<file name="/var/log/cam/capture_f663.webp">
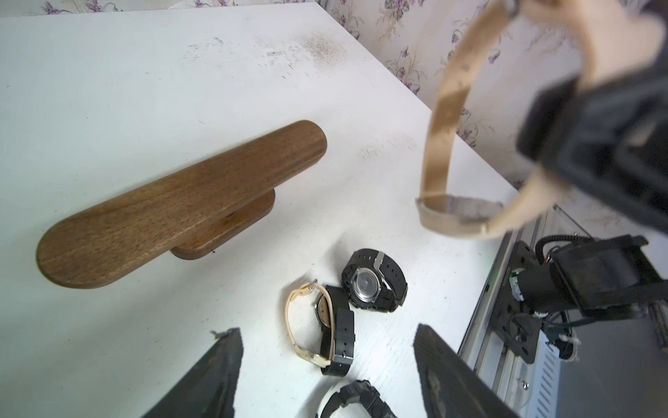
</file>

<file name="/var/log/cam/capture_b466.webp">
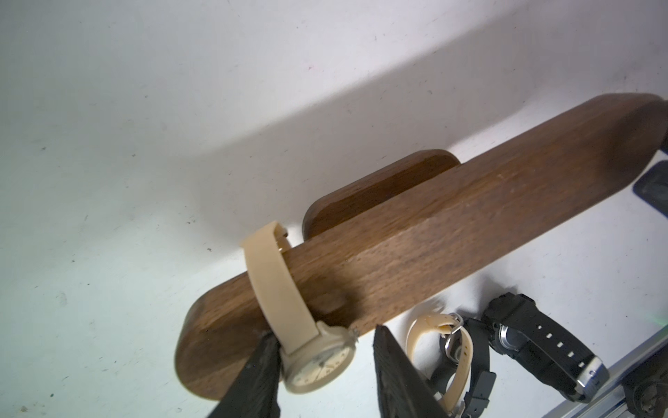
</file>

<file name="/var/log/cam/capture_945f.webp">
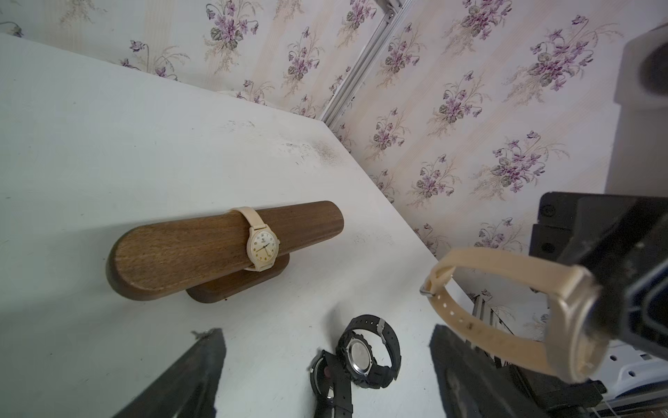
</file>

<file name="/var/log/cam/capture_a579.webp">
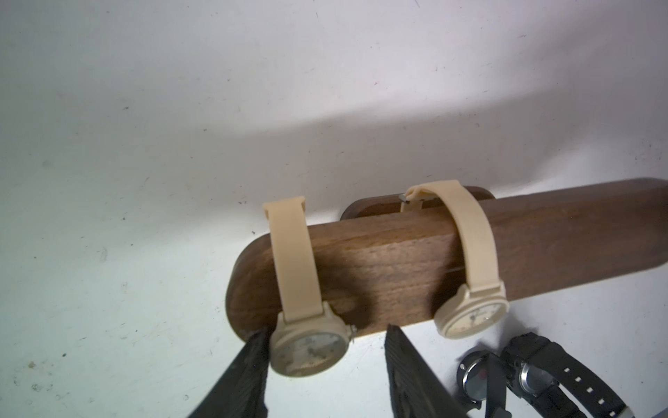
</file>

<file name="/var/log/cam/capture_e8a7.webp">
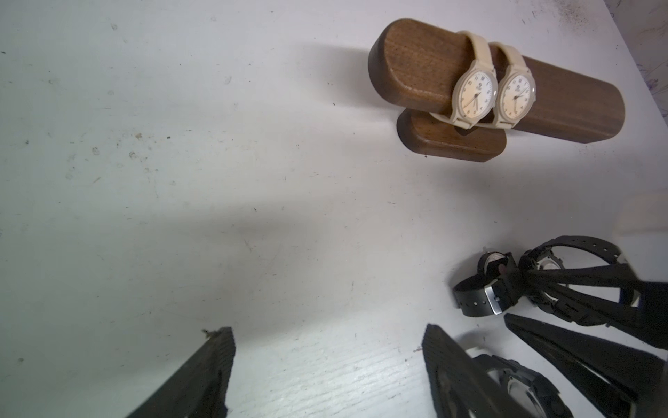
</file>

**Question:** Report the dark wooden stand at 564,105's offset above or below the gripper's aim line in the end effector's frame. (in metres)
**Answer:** 0.070 m up

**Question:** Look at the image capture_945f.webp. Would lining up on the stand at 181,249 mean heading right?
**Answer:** No

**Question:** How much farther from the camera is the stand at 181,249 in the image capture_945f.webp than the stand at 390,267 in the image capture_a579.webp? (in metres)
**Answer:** 0.081 m

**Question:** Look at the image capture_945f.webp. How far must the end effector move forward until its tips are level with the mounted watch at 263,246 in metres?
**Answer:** 0.117 m

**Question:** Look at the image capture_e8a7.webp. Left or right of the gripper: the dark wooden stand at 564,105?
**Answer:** Right

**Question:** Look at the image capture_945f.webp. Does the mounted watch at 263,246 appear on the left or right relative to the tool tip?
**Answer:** Left

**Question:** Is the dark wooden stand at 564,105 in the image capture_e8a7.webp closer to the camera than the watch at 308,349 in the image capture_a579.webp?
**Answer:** No

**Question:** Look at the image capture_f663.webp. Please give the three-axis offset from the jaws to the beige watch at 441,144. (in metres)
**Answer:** 0.047 m right, 0.065 m up and 0.036 m forward

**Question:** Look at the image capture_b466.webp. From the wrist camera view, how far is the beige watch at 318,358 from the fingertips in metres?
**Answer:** 0.016 m

